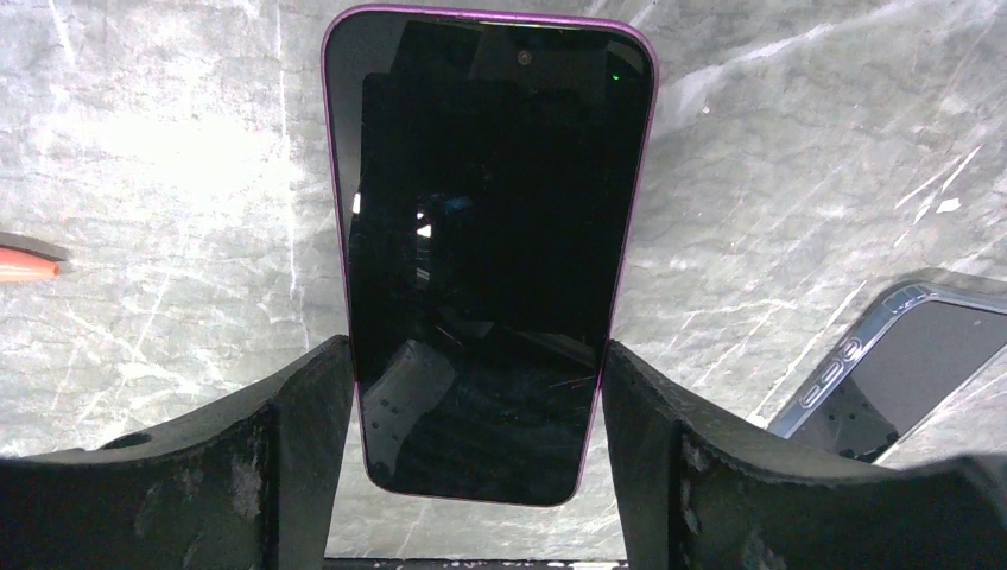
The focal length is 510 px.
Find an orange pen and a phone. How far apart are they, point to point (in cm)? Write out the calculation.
Orange pen: at (30, 264), depth ≈ 14.3 cm
Phone: at (491, 103), depth ≈ 11.1 cm
Gap in the image plane ≈ 13.5 cm
Depth gap = 14.3 - 11.1 = 3.2 cm
Straight-line distance = √(gap in the image plane² + depth gap²) = √(13.5² + 3.2²) = 13.9 cm
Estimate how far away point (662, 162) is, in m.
0.160
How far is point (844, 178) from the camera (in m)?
0.175
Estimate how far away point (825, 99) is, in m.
0.156
